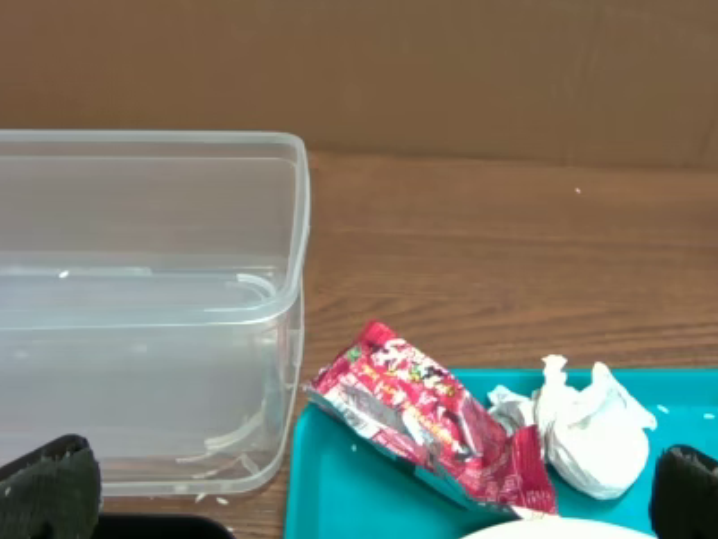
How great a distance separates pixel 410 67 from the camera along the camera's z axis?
0.567 meters

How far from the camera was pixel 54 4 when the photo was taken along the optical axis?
0.562 metres

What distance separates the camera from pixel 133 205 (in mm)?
387

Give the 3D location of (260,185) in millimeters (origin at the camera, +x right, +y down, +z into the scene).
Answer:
(-64, -55, 381)

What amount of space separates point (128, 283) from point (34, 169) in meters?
0.092

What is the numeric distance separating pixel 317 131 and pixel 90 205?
28.3 centimetres

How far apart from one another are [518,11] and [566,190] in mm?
174

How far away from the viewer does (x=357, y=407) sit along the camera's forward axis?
287mm

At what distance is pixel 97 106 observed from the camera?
0.617m

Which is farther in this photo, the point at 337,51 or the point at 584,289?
the point at 337,51

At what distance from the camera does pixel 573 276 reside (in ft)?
1.424

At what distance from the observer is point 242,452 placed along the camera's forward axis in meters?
0.282

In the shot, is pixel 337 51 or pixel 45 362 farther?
pixel 337 51

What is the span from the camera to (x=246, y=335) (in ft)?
0.753

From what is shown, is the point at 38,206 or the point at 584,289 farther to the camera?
the point at 584,289

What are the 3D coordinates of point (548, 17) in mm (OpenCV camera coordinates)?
(176, -235, 530)

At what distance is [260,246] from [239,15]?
0.272 meters

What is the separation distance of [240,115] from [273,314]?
0.432m

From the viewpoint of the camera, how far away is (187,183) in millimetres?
380

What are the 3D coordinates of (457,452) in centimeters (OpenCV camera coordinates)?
(4.6, 8.4, 26.8)

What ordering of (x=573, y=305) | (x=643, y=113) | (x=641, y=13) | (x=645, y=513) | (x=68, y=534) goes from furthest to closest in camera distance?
(x=643, y=113), (x=641, y=13), (x=573, y=305), (x=645, y=513), (x=68, y=534)

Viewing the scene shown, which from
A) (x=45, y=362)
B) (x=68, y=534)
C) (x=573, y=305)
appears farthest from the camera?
(x=573, y=305)

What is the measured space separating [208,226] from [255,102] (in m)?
0.248
